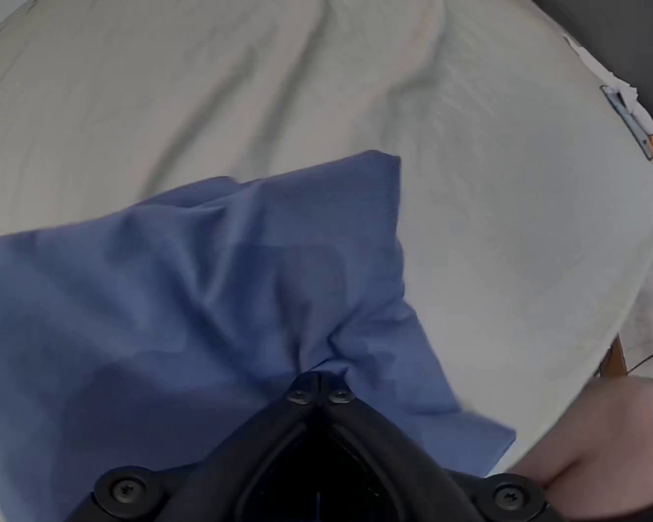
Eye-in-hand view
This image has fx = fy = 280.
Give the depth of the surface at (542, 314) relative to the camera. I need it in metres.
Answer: Estimated at 0.131 m.
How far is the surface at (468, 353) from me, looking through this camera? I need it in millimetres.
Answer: 129 mm.
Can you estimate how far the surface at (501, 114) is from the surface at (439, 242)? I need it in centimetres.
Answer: I get 13.3 cm.
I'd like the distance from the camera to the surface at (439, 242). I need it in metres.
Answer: Depth: 0.130 m.
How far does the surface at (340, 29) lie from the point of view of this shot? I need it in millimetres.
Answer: Estimated at 172 mm.
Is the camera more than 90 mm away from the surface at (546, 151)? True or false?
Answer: true
